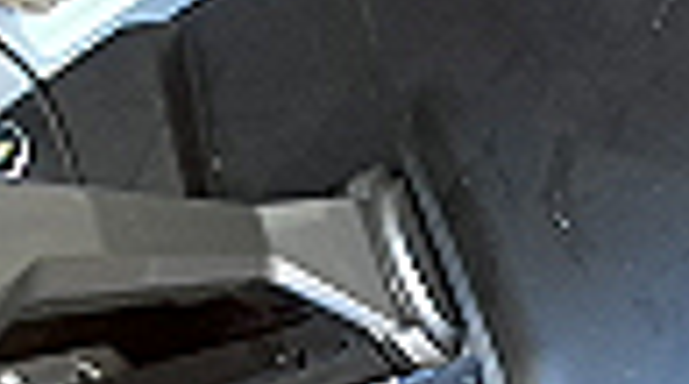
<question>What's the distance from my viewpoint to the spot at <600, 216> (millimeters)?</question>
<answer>370 mm.</answer>
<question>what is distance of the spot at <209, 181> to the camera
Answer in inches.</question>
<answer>About 21.2 in.</answer>
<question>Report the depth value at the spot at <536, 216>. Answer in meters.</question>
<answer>0.387 m or so.</answer>
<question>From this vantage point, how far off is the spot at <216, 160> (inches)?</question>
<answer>The camera is 21.5 in from the spot at <216, 160>.</answer>
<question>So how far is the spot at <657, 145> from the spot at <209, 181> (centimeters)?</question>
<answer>It comes to 34.9 cm.</answer>
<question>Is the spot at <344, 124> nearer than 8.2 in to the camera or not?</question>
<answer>no</answer>
